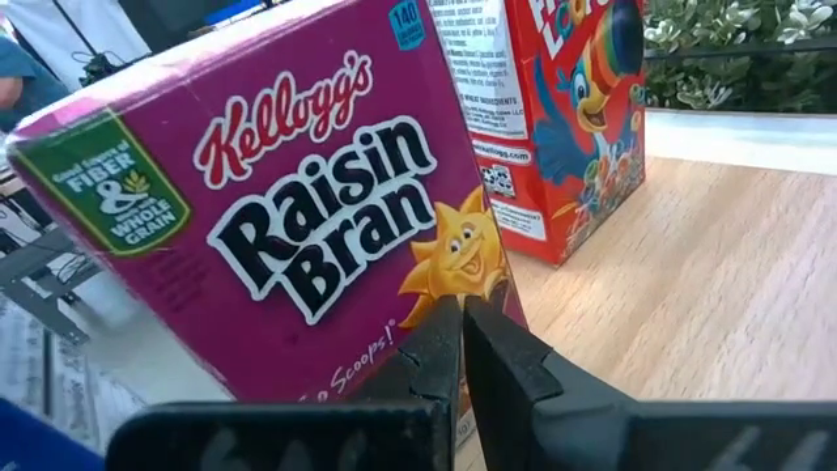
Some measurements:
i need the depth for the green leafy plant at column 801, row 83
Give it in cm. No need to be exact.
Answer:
20cm
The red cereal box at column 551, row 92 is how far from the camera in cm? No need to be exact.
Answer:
14cm
